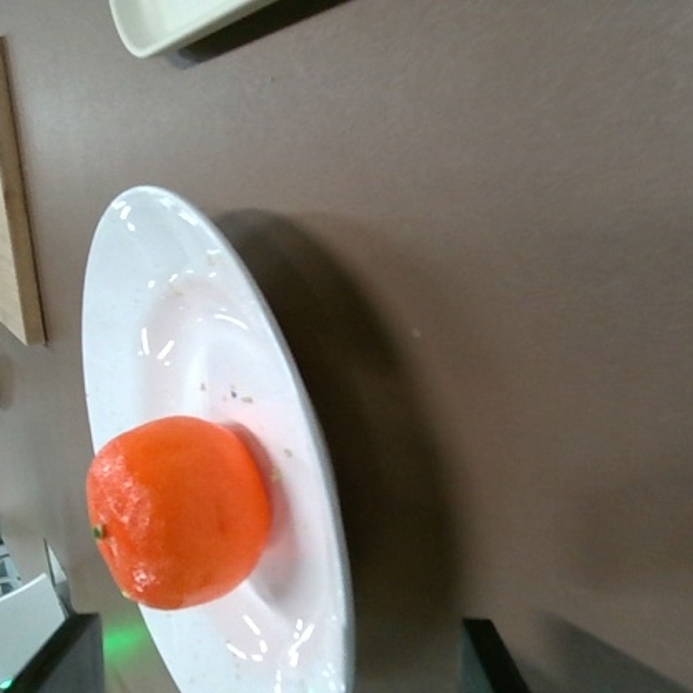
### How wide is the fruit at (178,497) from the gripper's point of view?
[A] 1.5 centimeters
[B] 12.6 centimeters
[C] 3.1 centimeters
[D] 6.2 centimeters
D

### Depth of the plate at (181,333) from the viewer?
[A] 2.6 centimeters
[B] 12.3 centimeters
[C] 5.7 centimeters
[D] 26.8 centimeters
D

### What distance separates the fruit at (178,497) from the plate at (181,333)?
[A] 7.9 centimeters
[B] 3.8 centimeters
A

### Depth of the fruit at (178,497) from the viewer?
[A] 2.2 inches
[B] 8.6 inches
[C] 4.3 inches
B

